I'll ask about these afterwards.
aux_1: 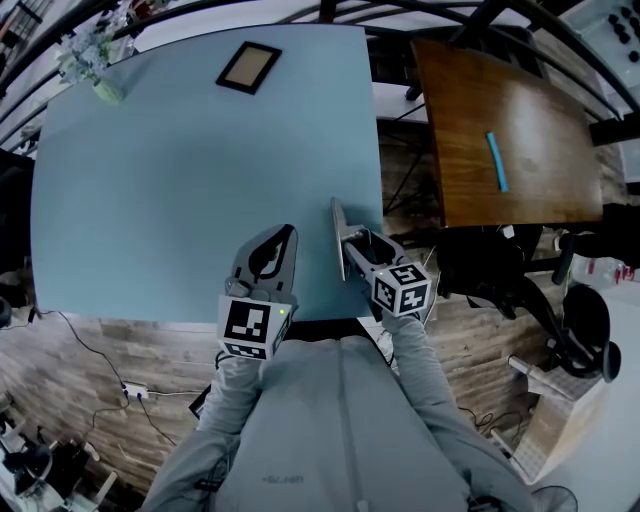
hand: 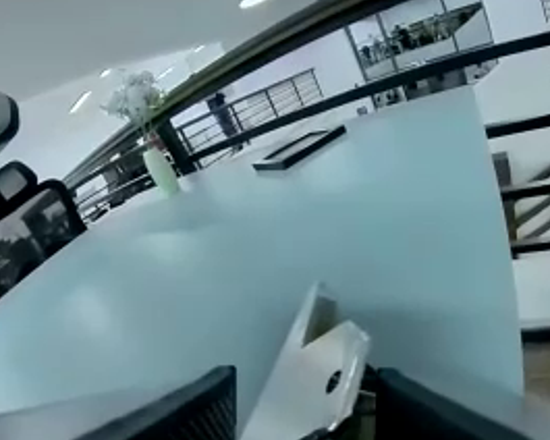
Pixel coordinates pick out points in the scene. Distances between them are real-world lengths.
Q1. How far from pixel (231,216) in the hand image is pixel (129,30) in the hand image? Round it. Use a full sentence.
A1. Measured point to point, pixel (129,30) in the hand image and pixel (231,216) in the hand image are 426 cm apart.

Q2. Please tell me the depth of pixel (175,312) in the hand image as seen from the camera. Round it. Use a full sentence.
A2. From the look of it, pixel (175,312) in the hand image is 26 cm from the camera.

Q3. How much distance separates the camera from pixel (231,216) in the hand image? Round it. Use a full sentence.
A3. The camera's distance to pixel (231,216) in the hand image comes out to 41 cm.

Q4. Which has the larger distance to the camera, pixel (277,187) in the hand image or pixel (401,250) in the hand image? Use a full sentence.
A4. Of the two, pixel (277,187) in the hand image and pixel (401,250) in the hand image, the farther is pixel (277,187) in the hand image.

